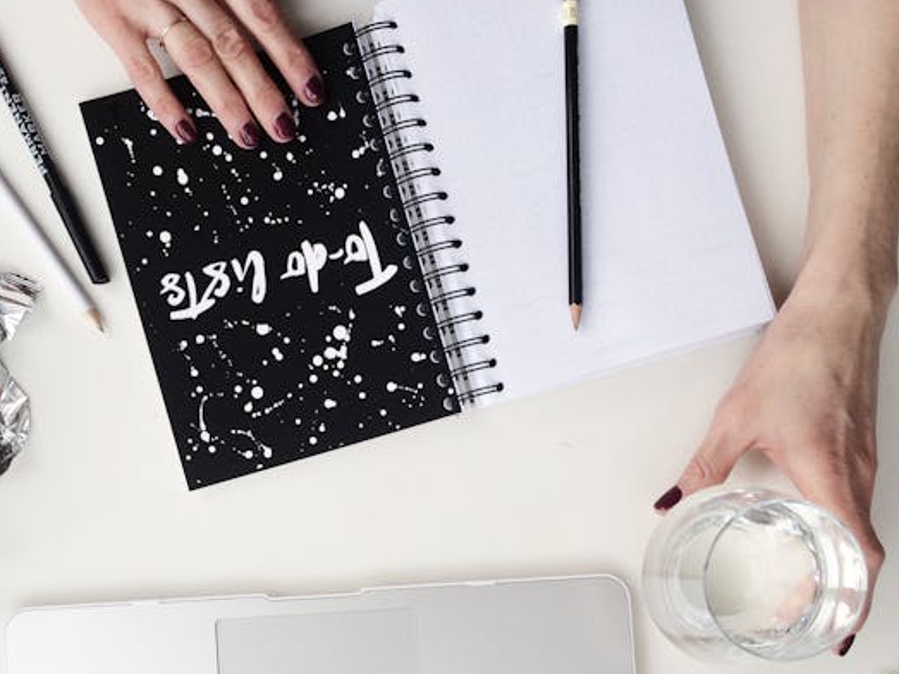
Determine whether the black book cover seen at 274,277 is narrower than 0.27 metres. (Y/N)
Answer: Y
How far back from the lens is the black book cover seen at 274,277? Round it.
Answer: Approx. 0.76 metres
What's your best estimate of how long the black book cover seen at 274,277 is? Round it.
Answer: Approx. 0.21 metres
